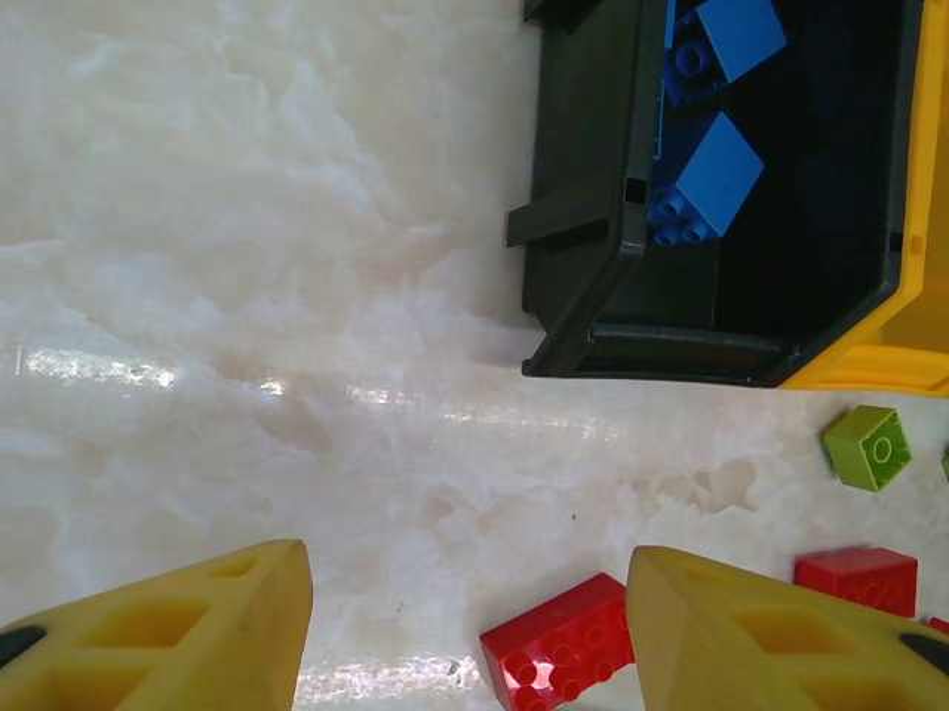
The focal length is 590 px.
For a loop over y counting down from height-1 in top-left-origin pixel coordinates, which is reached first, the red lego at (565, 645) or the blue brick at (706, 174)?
the red lego

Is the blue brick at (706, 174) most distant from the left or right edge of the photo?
left

